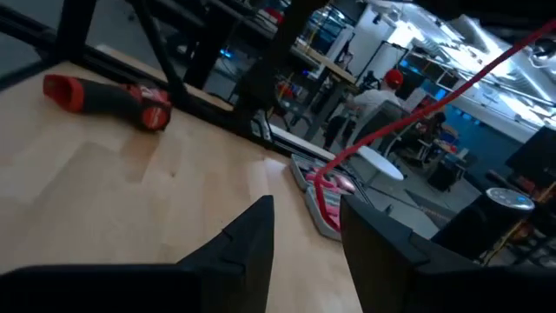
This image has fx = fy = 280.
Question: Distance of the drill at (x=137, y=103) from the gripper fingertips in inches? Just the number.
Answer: 17.3

